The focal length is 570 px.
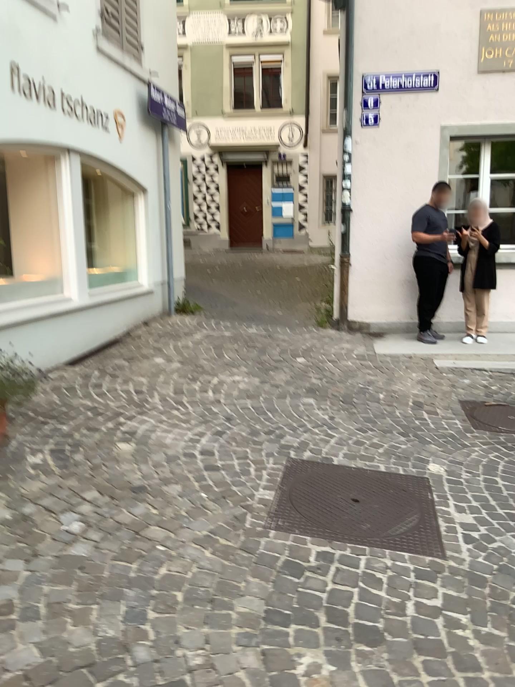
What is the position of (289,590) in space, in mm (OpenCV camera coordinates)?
(123, 982, 2266)

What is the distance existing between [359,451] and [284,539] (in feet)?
3.78

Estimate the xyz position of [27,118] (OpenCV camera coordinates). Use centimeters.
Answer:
(-182, -175, 450)

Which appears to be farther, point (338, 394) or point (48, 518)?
point (338, 394)

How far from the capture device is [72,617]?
203 centimetres

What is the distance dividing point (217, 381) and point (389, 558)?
249 centimetres

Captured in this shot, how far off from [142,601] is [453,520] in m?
1.57

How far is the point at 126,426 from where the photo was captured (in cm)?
372

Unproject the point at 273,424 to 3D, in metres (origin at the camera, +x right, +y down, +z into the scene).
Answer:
(0.10, 0.56, 3.91)

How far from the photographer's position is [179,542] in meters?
2.51

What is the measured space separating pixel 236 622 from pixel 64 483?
1309 millimetres

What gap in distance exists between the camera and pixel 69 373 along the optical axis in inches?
188

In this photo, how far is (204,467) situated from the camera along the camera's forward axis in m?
3.23

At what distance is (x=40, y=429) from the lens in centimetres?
358

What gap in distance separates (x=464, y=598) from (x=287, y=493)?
1.01m

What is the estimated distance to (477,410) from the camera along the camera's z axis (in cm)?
443

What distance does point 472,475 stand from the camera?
336cm

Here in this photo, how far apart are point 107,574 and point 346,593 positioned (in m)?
0.95

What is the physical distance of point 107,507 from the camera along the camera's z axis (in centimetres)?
275
